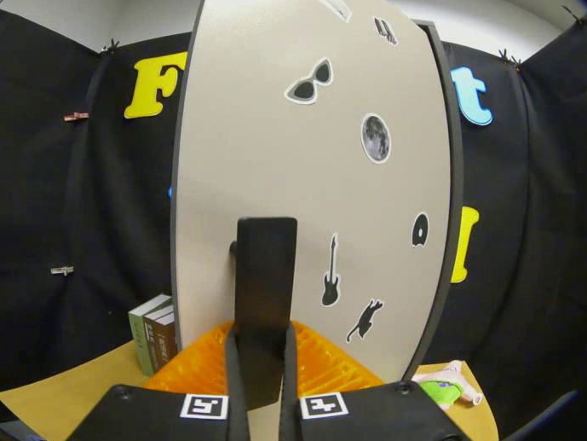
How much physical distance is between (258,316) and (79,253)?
3.724 feet

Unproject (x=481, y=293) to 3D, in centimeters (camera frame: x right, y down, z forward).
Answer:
(70.7, 31.7, 83.6)

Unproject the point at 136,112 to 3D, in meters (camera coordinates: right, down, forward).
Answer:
(-0.553, -0.441, 0.812)

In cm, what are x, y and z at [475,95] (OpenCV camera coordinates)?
(68.6, -50.2, 76.0)

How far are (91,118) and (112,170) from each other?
0.30m

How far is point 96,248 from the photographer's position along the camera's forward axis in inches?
34.35

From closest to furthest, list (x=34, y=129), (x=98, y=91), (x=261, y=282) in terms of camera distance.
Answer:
(x=261, y=282)
(x=34, y=129)
(x=98, y=91)

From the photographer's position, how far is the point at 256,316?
123 mm

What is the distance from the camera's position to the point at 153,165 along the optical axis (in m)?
0.82

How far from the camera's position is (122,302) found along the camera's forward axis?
881 millimetres

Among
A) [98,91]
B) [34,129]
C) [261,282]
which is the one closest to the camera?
[261,282]

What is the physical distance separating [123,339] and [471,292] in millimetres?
1371

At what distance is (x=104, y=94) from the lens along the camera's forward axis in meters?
0.83

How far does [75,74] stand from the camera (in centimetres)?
72.5

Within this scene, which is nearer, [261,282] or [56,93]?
[261,282]

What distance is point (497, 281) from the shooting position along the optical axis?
0.82m

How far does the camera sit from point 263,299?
0.12 meters

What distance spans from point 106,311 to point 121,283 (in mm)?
202

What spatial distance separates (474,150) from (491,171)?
0.344 ft

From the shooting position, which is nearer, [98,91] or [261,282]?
[261,282]

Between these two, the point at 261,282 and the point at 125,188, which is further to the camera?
the point at 125,188

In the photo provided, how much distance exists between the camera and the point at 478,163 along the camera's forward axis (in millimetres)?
797

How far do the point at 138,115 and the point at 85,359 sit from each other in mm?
1252
